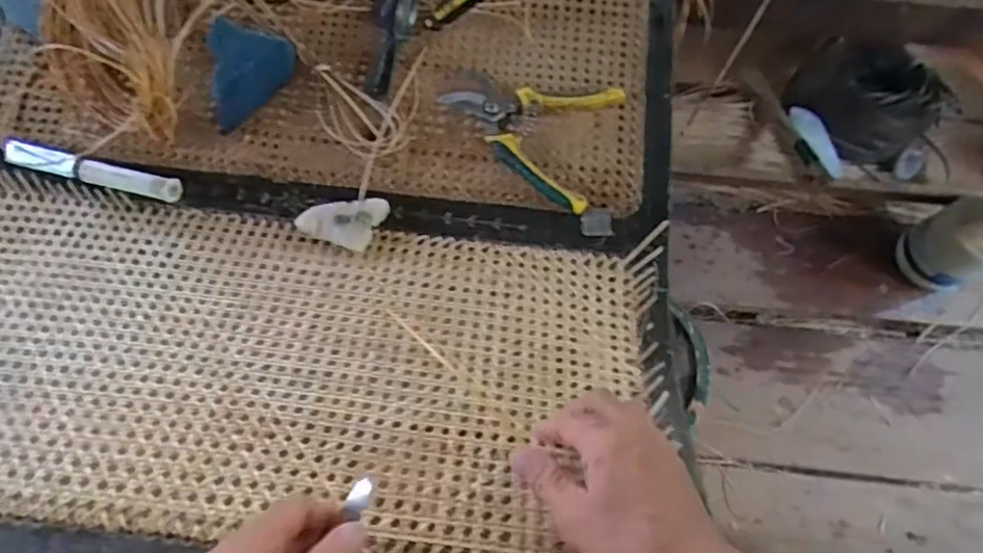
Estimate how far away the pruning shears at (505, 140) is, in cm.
62.2
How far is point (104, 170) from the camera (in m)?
0.582
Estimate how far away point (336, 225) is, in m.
0.574
